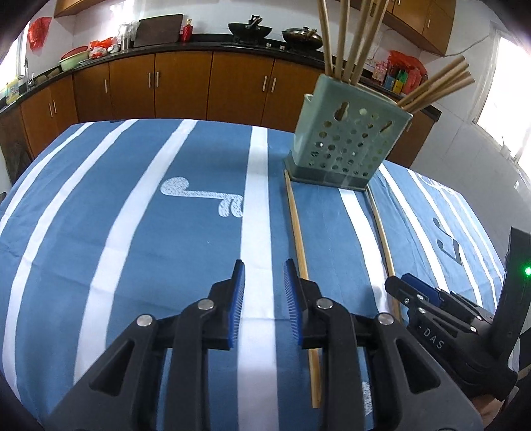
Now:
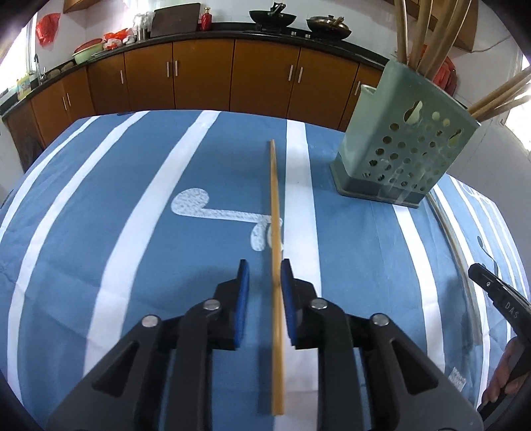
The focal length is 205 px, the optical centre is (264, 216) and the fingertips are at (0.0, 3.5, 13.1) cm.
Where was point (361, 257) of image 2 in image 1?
[305, 223]
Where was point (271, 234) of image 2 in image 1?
[234, 206]
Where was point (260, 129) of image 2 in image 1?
[231, 134]
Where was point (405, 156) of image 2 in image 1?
[342, 146]
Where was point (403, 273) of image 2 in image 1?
[345, 236]
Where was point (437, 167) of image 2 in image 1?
[374, 154]
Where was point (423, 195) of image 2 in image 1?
[368, 180]
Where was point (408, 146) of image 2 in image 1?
[342, 138]
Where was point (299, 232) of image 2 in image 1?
[255, 205]
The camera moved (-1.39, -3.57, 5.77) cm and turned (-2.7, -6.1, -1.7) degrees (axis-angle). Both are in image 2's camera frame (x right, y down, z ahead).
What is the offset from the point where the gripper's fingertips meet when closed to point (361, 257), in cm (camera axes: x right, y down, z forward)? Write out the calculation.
In image 1: (305, 223)
Lens distortion: too large to triangulate
Estimated depth ≈ 15.8 cm
Right of the camera ≈ 8.2 cm
Down from the camera ≈ 3.5 cm
Offset = (right, down, depth) − fingertips = (8.2, 3.5, 15.8) − (0.0, 3.5, 13.1) = (8.2, 0.0, 2.7) cm
Would closing now pinch that exact spot? no
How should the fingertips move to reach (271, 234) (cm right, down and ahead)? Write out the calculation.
In image 1: (234, 206)
Lens distortion: small
With the camera's turn undone = (234, 206) rotated by (2.7, 6.1, 1.7) degrees = (256, 196)
Shift in y = 196 − 234 = -38 px
Pixels from centre = 196 − 216 = -20 px
Depth = (focal length × move down − pixels from centre × move ahead) / shift = (205 × (-3.57) − (-20) × 5.77) / (-38) = (-731.85 − (-115.4)) / (-38) = -616.45 / (-38) = 16.2 cm
Right of the camera = (x − centre x) × depth / focal length = (271 − 264) × 16.2 / 205 = 0.6 cm
Down from the camera = (y − centre y) × depth / focal length = (234 − 216) × 16.2 / 205 = 1.4 cm
Offset = (right, down, depth) − fingertips = (0.6, 1.4, 16.2) − (0.0, 3.5, 13.1) = (0.6, -2.1, 3.1) cm
Would closing now pinch that exact spot? no
